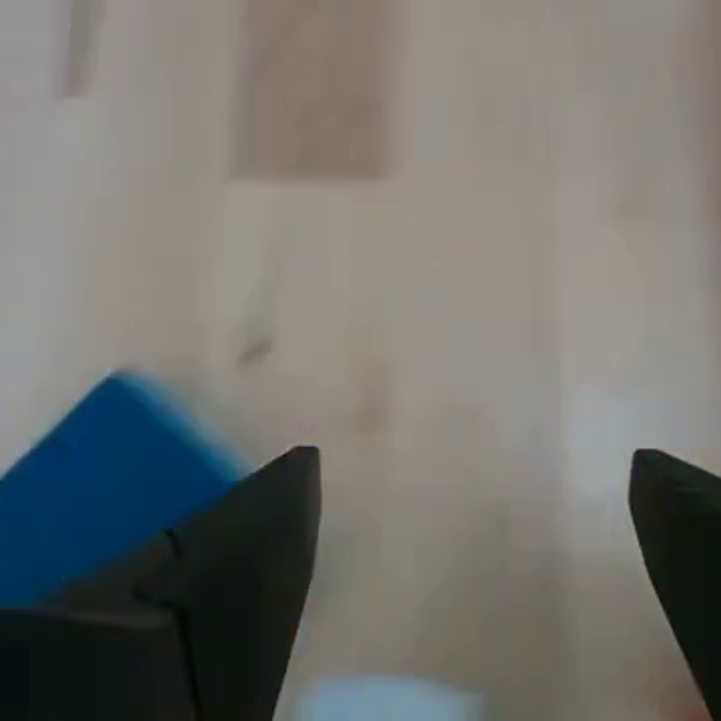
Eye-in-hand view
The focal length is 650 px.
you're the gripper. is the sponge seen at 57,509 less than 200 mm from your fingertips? Yes
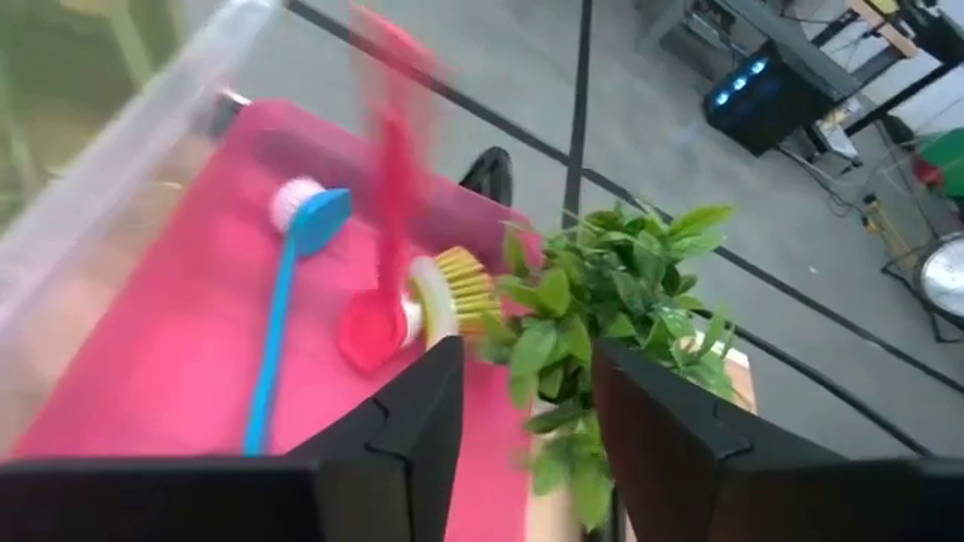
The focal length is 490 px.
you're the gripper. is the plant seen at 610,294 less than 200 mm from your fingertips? Yes
